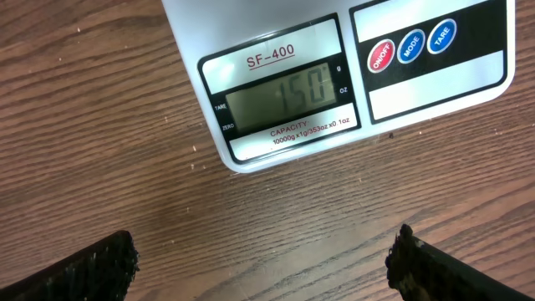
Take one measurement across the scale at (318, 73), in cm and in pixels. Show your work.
Actual span ≈ 15.5 cm
Opposite edges: (193, 86), (508, 86)
Span in the image = 508 − 193 = 315 px
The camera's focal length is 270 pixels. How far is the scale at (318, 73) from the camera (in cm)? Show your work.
Depth = focal length × actual span ÷ span in the image = 270 × 15.5 ÷ 315 = 13.3 cm
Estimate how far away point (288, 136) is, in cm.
14.0
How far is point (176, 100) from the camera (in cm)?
15.2
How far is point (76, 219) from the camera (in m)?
0.17
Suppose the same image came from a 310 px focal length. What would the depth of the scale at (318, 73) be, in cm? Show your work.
Depth = focal length × actual span ÷ span in the image = 310 × 15.5 ÷ 315 = 15.3 cm
